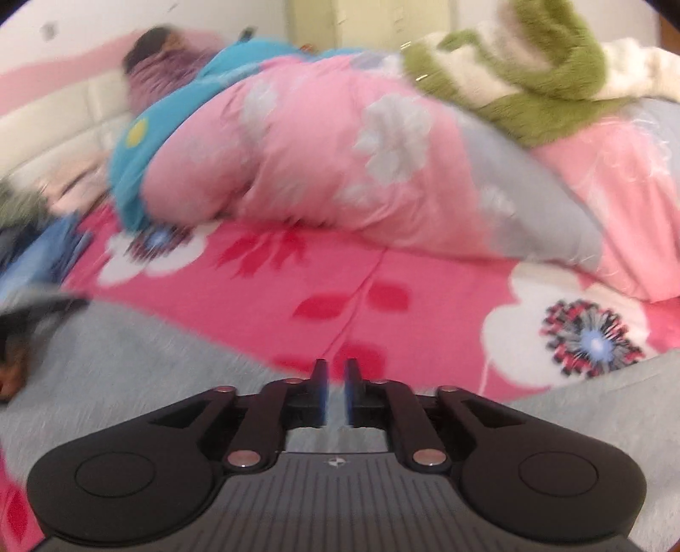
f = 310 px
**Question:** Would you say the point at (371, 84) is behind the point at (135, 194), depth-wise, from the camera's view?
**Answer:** no

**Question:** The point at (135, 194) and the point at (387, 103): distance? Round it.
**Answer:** 0.43 metres

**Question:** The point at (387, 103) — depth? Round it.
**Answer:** 0.31 metres

